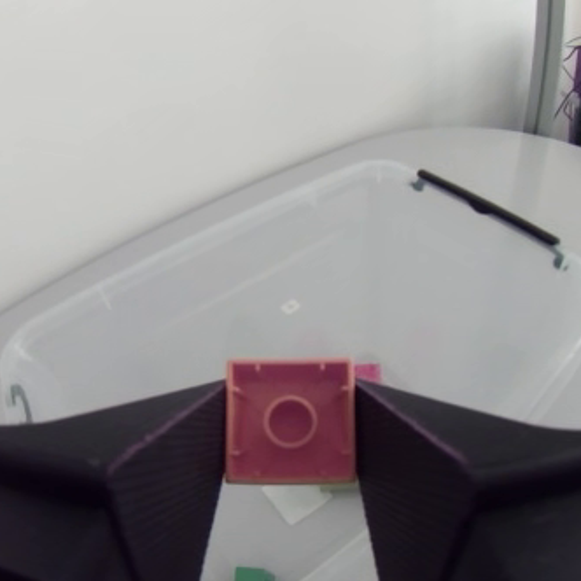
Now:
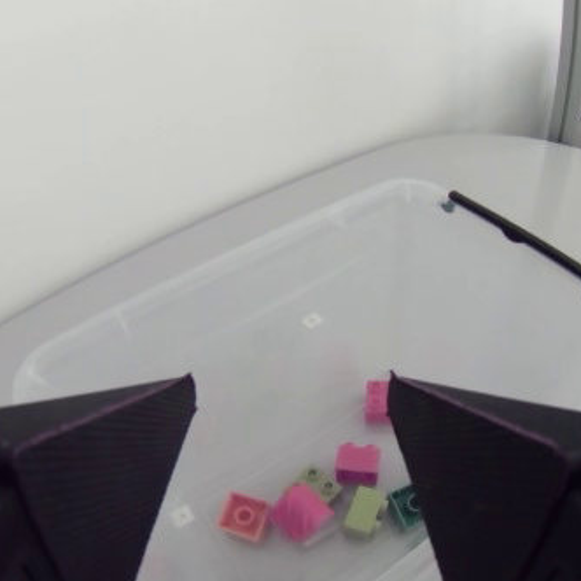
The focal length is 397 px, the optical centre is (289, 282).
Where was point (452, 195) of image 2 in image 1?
[421, 173]
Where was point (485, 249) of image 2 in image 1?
[454, 224]
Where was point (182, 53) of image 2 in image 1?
[162, 50]
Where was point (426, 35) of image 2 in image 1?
[401, 30]
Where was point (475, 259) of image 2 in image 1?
[444, 235]
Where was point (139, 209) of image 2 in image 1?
[120, 203]
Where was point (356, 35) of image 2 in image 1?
[332, 31]
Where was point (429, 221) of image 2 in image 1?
[400, 199]
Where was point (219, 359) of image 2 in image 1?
[199, 335]
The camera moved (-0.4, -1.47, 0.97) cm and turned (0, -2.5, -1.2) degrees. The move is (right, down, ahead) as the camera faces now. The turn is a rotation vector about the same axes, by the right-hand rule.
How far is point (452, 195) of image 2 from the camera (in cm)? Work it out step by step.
Match in image 1: (421, 173)
Lens distortion: too large to triangulate
Depth ≈ 23.4 cm
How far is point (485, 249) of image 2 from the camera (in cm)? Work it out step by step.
Match in image 1: (454, 224)
Lens distortion: too large to triangulate
Depth ≈ 22.4 cm
